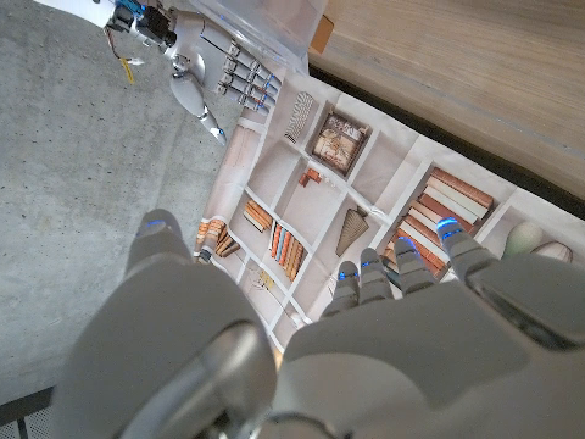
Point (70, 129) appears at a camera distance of 774 millimeters.
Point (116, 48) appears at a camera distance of 750 millimeters.
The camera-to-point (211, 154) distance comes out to 1116 millimeters.
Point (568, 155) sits 326 millimeters from the camera.
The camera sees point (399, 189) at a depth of 630 millimeters.
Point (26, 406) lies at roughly 1108 millimeters from the camera.
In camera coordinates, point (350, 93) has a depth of 746 millimeters.
